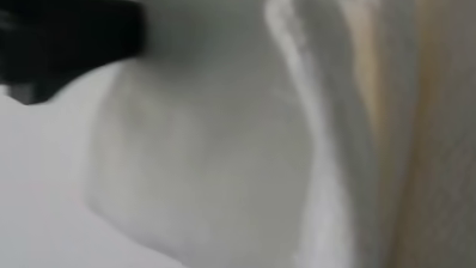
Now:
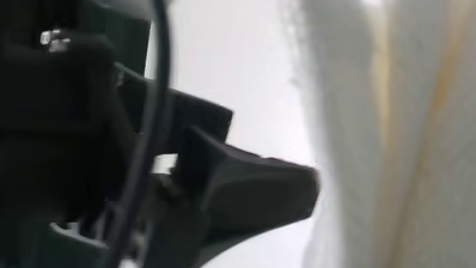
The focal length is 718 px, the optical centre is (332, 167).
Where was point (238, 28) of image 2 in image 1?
out of view
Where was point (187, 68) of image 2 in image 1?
out of view
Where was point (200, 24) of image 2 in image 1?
out of view
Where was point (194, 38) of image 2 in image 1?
out of view
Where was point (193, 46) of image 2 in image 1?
out of view
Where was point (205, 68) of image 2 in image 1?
out of view
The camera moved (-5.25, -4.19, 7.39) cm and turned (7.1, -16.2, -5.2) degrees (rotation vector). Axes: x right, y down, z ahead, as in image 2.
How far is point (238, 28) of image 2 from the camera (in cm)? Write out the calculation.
In image 1: out of view, so can't triangulate
Depth ≈ 46.8 cm
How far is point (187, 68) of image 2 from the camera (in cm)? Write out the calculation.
In image 1: out of view, so can't triangulate
Depth ≈ 52.6 cm
